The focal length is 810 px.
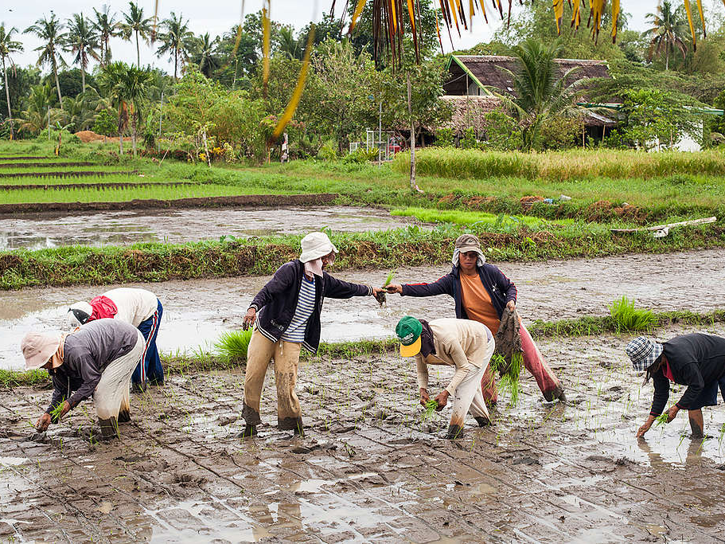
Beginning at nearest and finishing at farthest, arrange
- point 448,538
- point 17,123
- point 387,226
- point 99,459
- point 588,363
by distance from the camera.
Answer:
1. point 448,538
2. point 99,459
3. point 588,363
4. point 387,226
5. point 17,123

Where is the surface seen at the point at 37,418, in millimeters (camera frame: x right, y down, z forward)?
(-2387, 1074, 5981)

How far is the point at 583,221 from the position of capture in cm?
1630

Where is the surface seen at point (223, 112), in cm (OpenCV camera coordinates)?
(-646, -739, 3775)

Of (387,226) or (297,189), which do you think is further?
(297,189)

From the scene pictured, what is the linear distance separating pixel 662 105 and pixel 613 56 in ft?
55.3

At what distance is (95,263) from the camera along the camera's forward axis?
11708mm

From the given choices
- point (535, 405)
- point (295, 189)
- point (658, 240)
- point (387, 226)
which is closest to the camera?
point (535, 405)

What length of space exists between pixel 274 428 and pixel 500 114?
85.4ft

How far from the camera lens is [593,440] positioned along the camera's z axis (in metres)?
5.42

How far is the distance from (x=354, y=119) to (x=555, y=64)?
30.1 ft

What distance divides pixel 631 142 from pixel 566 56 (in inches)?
698

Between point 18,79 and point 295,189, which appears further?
point 18,79

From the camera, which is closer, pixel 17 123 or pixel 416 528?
pixel 416 528

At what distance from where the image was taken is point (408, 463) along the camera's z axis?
16.6 feet

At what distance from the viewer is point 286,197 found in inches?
944

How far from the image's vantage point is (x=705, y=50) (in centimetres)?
4488

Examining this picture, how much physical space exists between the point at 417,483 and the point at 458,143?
3109 cm

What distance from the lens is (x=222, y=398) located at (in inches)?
254

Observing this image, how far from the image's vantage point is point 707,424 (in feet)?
18.8

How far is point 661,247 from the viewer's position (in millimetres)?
14492

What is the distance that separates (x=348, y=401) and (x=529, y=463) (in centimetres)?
179

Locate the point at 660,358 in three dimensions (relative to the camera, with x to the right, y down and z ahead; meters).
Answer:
(1.80, 0.52, 4.87)
